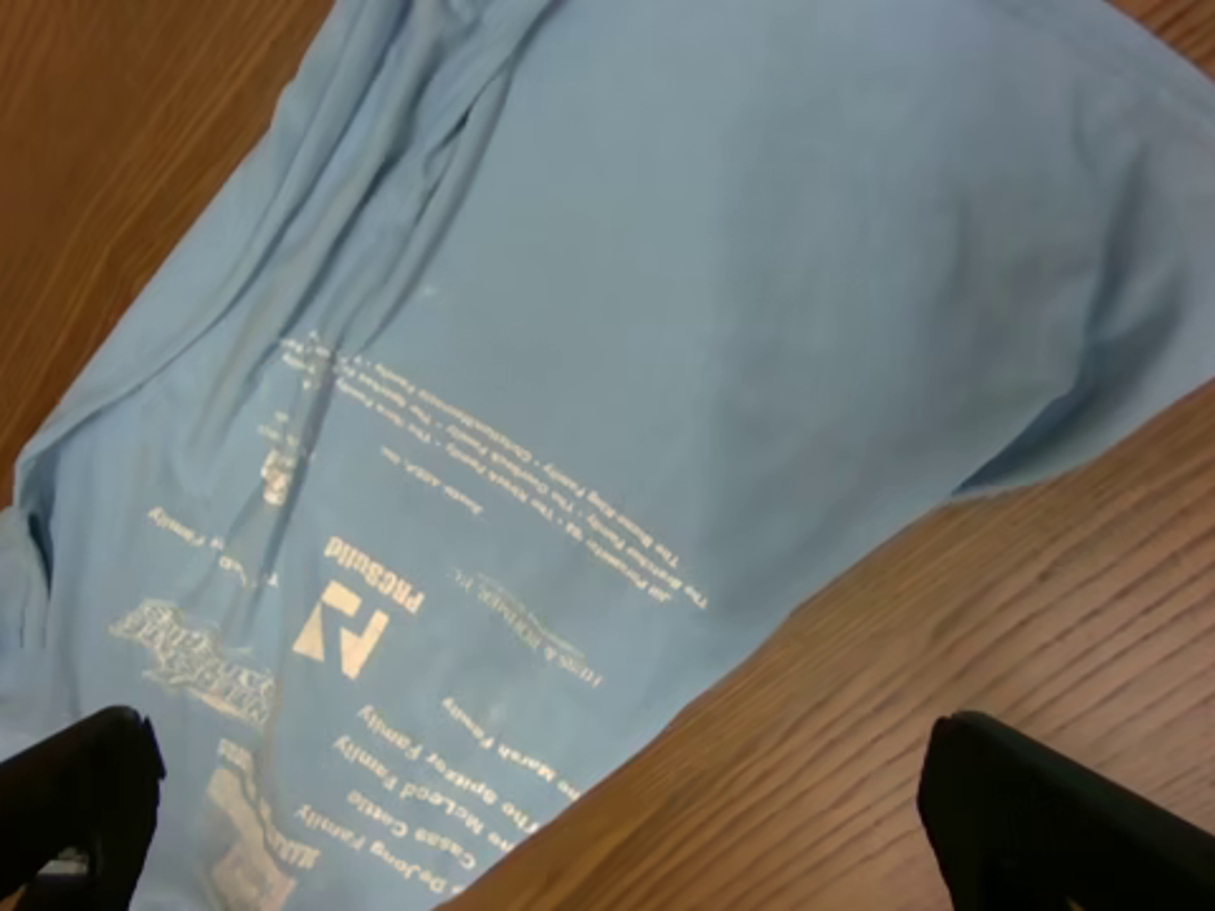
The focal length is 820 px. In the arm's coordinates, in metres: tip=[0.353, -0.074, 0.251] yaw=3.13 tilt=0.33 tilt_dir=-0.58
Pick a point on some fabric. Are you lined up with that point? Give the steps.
Fabric: at (661, 282)
Where the gripper would land: (719, 386)
Gap right in the picture ≈ -0.025 m
Gap up in the picture ≈ 0.041 m
Picture right, in the arm's axes = (cos(yaw), sin(yaw)) = (cos(3.13), sin(3.13)) = (-1.000, 0.012)
Picture up, in the arm's axes = (-sin(yaw), cos(yaw)) = (-0.012, -1.000)
Move = gap right × picture right + gap up × picture up = -0.025 × (-1.000, 0.012) + 0.041 × (-0.012, -1.000) = (0.025, -0.041) m
Target = tip + move = (0.353, -0.074) + (0.025, -0.041) = (0.378, -0.115) m
Distance to move = √(0.025² + (-0.041)²) = 0.048 m
Lined up (within 0.02 m)? 0.048 ≥ 0.02, so no
